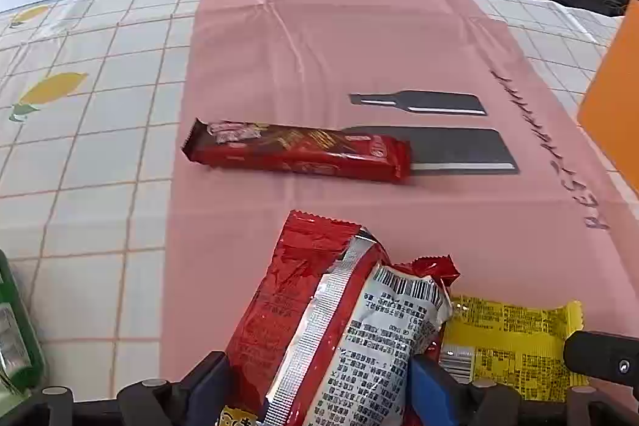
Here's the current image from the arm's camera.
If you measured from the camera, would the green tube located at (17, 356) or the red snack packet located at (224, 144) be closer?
The green tube.
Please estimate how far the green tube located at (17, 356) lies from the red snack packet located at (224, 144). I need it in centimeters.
15.0 cm.
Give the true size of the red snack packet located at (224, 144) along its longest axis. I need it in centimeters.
12.3 cm.
